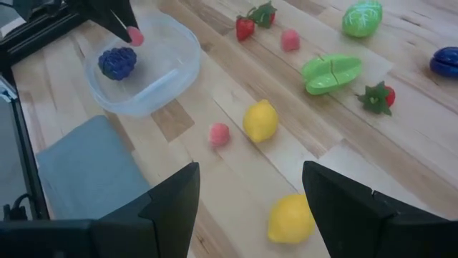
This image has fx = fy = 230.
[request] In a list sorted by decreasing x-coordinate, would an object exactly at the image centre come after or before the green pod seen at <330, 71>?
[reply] after
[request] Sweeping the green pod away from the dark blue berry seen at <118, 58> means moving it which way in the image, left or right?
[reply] right
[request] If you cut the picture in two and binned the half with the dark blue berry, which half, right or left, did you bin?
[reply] left
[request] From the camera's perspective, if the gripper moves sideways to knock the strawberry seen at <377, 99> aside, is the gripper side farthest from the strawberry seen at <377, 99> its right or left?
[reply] left
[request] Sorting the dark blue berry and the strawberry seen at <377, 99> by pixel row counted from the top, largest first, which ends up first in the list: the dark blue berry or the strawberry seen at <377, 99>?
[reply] the strawberry
